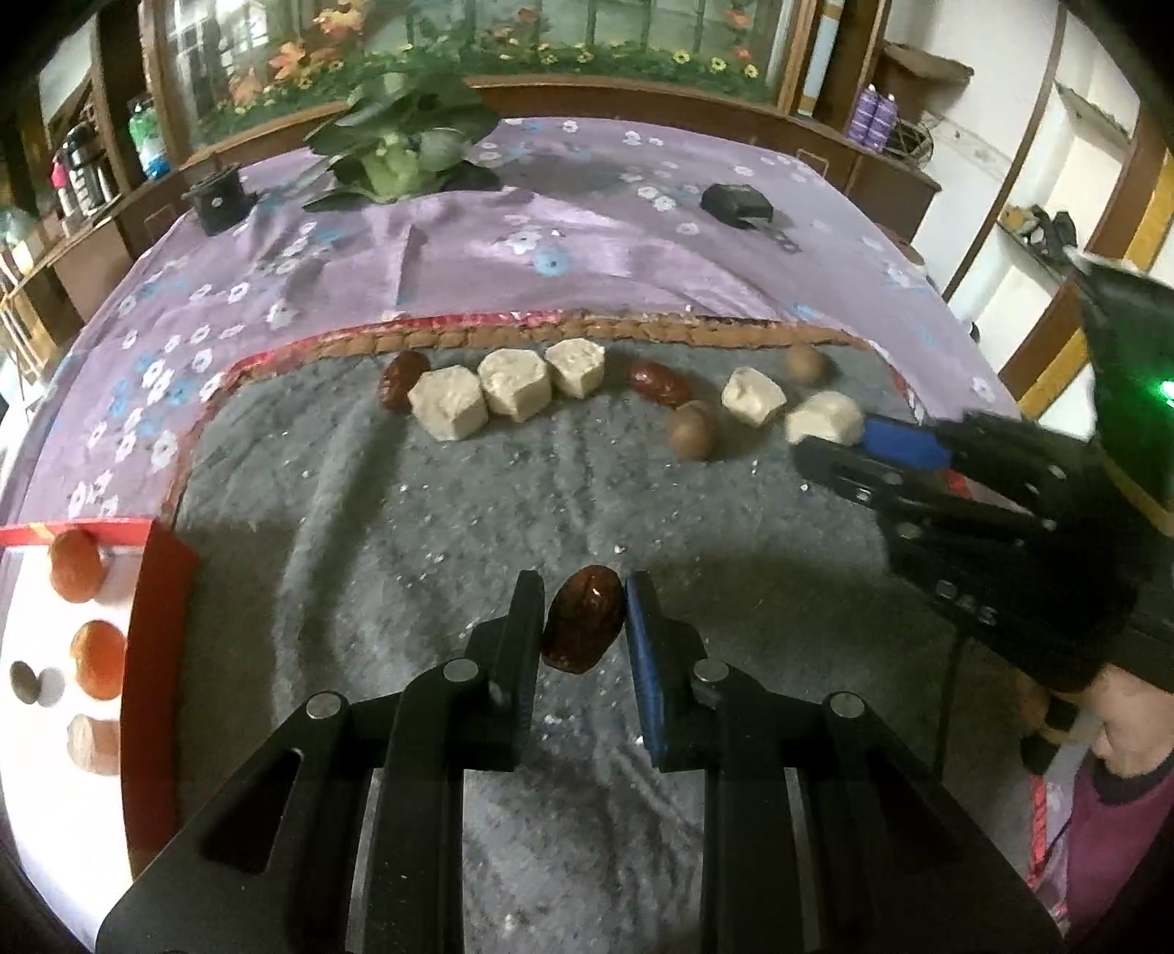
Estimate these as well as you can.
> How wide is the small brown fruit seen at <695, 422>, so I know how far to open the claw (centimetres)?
1.9 cm
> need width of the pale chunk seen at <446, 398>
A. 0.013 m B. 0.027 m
B
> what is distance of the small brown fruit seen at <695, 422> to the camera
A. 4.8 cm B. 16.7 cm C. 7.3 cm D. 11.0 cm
B
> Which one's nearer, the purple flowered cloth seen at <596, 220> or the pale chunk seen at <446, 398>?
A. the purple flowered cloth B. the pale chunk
B
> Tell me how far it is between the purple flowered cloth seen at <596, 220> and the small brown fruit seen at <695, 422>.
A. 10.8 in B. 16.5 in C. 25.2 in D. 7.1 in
D
